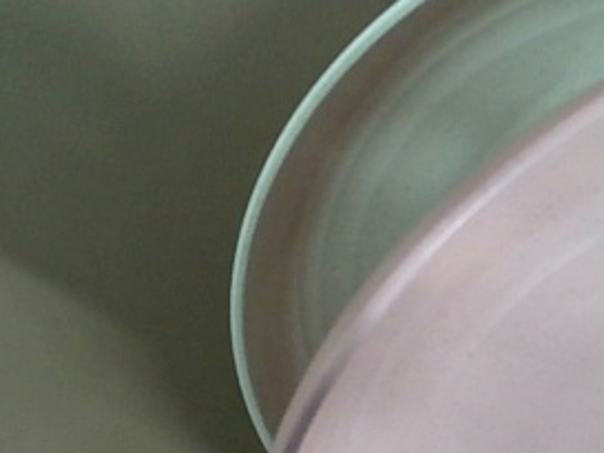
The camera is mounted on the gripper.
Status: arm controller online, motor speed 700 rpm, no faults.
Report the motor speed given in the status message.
700 rpm
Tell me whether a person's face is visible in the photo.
No, there is no face in the photo.
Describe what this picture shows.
A blurry close-up shows a pink round dish-like item overlapping a pale green-rimmed one, against a plain olive-grey surface with a soft shadow.
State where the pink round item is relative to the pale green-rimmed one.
Overlapping it, at the lower right
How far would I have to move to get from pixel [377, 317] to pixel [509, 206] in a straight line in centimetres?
2.9 centimetres
